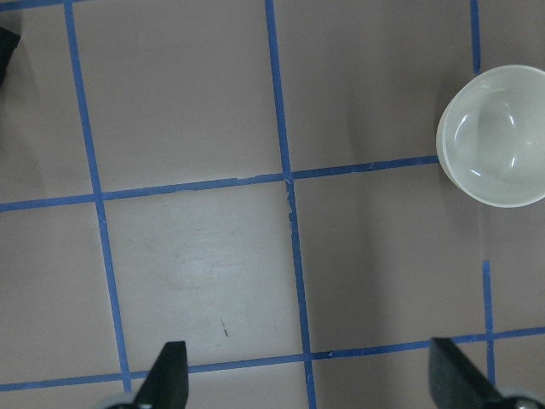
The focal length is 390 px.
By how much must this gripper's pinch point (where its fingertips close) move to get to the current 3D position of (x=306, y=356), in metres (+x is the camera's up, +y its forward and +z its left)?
(-0.141, 0.361, -0.029)

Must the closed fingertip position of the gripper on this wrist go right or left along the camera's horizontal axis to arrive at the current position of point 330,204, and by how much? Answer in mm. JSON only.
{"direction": "right", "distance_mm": 58}

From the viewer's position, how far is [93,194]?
0.49m

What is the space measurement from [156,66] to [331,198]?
26.8cm

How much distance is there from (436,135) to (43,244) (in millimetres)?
513

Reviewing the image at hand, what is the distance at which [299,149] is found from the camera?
19.31 inches

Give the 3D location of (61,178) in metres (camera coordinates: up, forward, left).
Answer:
(0.034, 0.492, 0.266)

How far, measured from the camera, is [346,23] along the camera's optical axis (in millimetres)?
473

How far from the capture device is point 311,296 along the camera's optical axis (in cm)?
51.2

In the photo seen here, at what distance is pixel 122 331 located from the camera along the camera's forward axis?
516 mm

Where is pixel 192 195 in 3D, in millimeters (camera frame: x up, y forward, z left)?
(13, 496, 103)

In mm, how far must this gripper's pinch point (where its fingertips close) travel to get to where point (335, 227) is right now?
349

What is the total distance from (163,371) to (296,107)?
1.330 feet

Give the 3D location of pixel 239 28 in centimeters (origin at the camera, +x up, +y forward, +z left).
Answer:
(21.3, 47.3, 4.2)

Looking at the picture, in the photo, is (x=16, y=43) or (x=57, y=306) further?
(x=57, y=306)

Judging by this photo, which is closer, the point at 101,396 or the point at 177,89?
the point at 177,89

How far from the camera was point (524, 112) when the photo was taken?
0.47 metres

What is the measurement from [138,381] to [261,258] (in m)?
0.23

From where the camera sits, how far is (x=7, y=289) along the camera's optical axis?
0.51m

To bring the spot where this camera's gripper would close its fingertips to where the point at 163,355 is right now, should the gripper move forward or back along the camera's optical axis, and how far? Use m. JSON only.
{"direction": "back", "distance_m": 0.028}

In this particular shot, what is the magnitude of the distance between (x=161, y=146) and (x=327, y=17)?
255 millimetres

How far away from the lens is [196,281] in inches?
20.04

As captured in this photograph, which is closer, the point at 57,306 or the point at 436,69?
the point at 436,69

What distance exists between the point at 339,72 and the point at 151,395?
0.44 m

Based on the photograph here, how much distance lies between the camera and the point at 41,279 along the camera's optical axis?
508 millimetres
